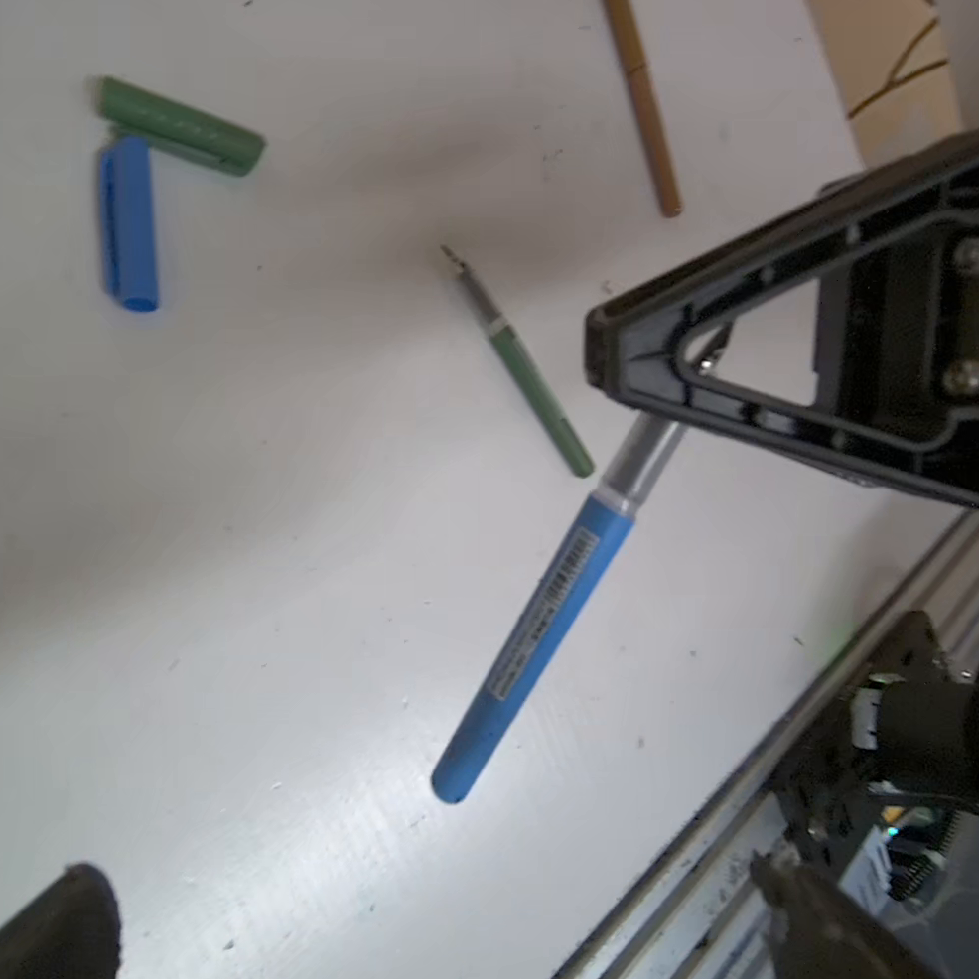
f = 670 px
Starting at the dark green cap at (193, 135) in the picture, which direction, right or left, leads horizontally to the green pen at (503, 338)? right
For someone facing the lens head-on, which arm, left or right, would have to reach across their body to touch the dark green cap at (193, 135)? left
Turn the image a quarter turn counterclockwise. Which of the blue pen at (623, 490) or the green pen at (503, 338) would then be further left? the green pen
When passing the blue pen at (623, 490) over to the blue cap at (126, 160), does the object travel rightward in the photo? no
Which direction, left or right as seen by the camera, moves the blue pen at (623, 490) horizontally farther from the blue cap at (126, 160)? right
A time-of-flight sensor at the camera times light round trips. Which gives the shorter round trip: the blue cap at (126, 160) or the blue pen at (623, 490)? the blue pen
